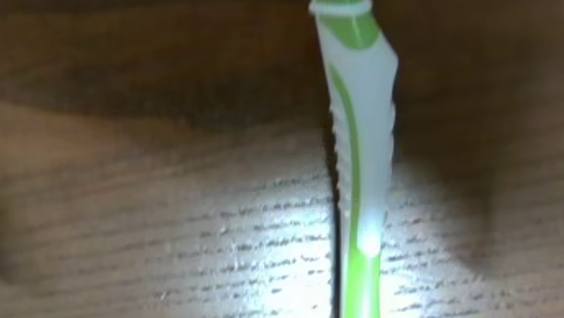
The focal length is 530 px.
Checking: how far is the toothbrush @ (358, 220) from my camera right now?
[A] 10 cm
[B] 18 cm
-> [A]
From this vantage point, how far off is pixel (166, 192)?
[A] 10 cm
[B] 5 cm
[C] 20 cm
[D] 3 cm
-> [A]
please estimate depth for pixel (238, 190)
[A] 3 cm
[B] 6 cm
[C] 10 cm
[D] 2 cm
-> [C]
